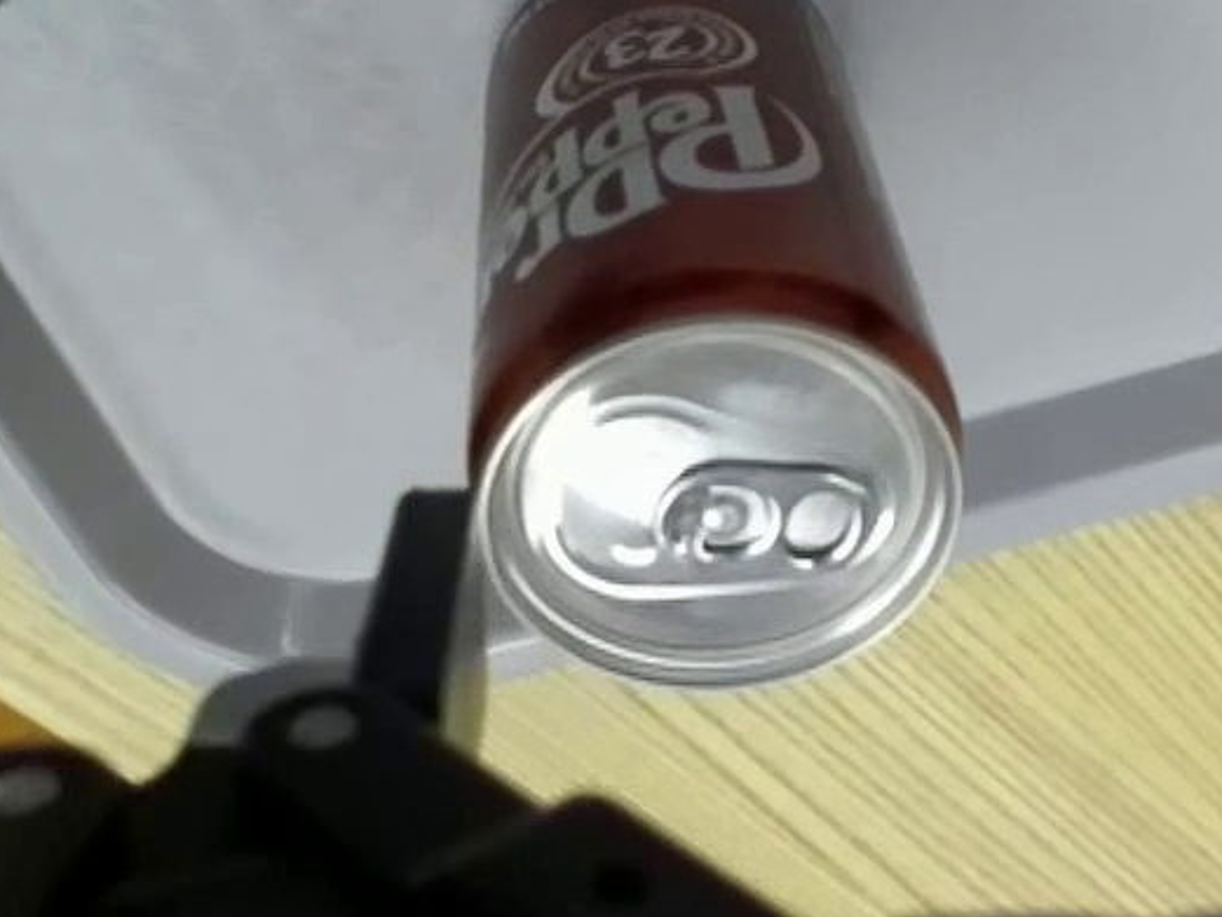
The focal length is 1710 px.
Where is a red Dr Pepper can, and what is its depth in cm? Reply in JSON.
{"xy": [714, 413], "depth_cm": 18.0}
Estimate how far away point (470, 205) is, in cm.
28.8
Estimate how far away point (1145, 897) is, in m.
0.41
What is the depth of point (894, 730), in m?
0.37
